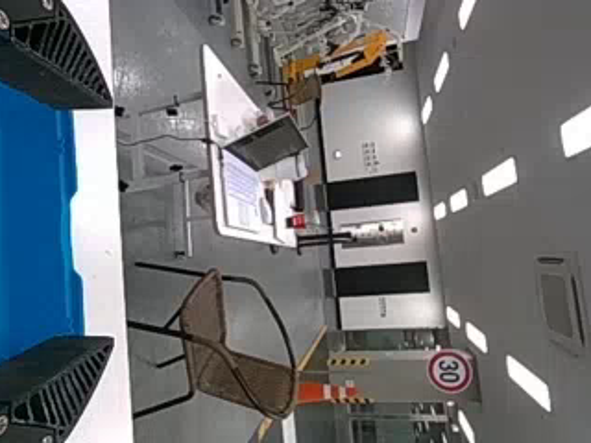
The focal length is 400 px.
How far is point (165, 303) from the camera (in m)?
2.214
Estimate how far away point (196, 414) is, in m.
2.441
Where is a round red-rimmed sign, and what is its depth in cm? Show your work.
Location: (449, 370)
Endpoints: (429, 372), (471, 372)
Size in the image = 471 - 429 = 42 px
Actual size ~ 44.7 cm
Distance = focal length * actual size / size in the image = 400 * 44.7 / 42 = 425.7 cm
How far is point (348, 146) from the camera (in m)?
8.395
